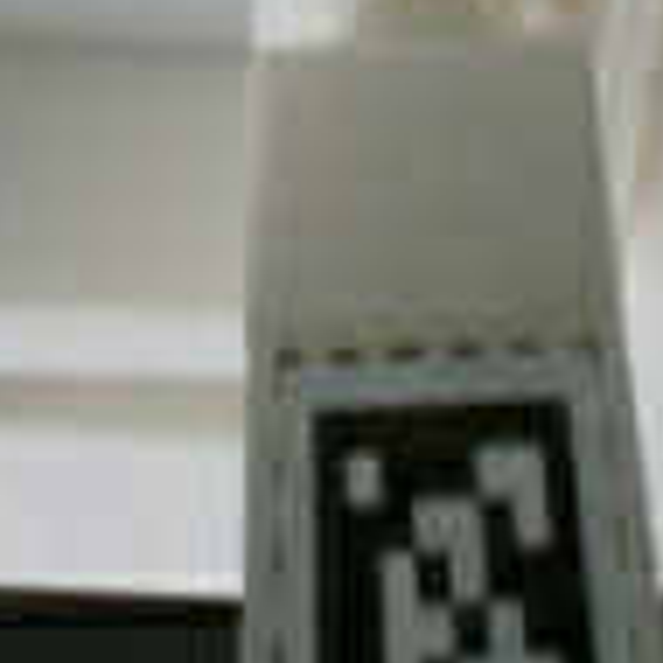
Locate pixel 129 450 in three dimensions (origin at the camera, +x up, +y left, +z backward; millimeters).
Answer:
(-8, 26, -140)

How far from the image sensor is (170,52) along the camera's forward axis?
0.488 ft

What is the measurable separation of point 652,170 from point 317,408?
0.053m

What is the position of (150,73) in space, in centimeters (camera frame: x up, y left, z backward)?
(1.9, 2.4, -14.8)

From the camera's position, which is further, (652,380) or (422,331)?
(652,380)

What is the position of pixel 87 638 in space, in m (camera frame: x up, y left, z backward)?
(-0.033, 0.047, -0.213)

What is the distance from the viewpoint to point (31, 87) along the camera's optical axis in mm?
146

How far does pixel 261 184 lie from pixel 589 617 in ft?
0.120

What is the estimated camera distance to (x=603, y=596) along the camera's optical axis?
7.2cm

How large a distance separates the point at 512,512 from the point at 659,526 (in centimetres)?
8.5

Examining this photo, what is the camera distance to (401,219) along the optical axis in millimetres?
93

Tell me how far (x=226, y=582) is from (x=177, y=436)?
0.019 meters

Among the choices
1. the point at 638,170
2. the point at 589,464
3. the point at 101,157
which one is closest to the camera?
the point at 589,464

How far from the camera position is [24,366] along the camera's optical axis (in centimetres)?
13.8

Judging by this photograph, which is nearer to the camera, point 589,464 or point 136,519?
point 589,464

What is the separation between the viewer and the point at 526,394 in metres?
0.081

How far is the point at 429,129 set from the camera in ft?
0.316

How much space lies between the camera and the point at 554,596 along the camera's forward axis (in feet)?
0.241

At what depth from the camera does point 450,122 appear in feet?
0.317

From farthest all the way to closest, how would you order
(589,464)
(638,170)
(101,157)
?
(101,157) → (638,170) → (589,464)

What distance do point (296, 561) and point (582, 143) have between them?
0.120ft
